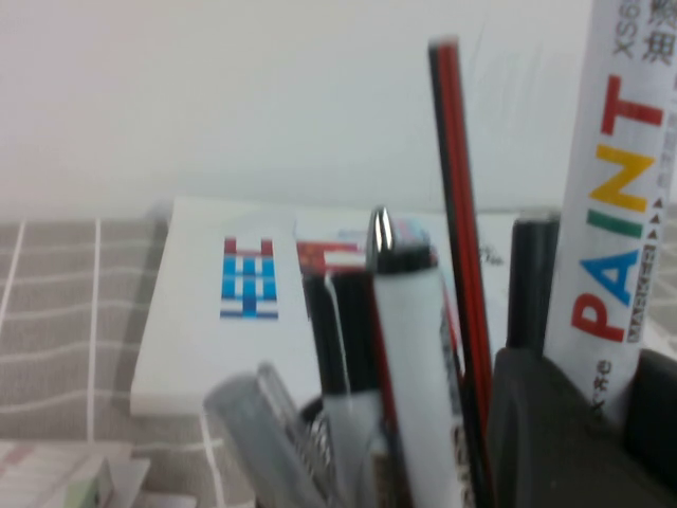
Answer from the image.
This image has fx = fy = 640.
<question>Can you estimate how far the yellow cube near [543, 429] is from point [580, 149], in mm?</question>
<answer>no yellow cube in view</answer>
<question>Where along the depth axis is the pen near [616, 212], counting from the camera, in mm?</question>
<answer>approx. 103 millimeters</answer>
